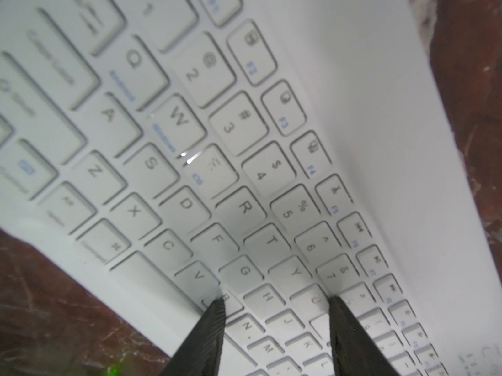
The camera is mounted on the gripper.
> How much must you move, and which ways, to put your fingers on the white keyboard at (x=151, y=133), in centimeters? Answer in a sentence.
4.0 centimetres to the left, 7.2 centimetres up and 0.5 centimetres forward to get there.
